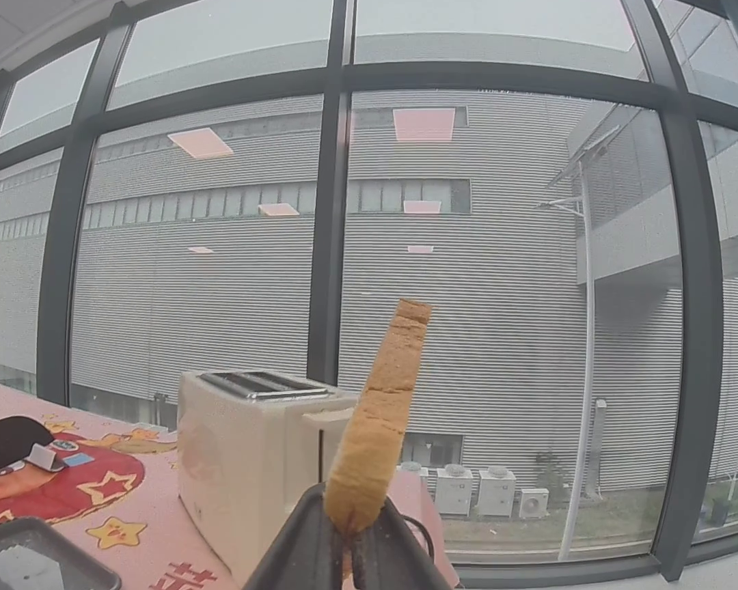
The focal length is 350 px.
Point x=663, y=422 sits 4 ft from the camera.
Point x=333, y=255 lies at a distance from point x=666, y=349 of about 4 ft.
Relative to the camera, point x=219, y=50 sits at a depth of 5 ft.
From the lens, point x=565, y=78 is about 4 ft away.
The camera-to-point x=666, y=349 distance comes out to 4 ft.
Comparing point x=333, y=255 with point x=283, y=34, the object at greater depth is point x=283, y=34.
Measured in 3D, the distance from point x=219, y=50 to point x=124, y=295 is 4 ft.
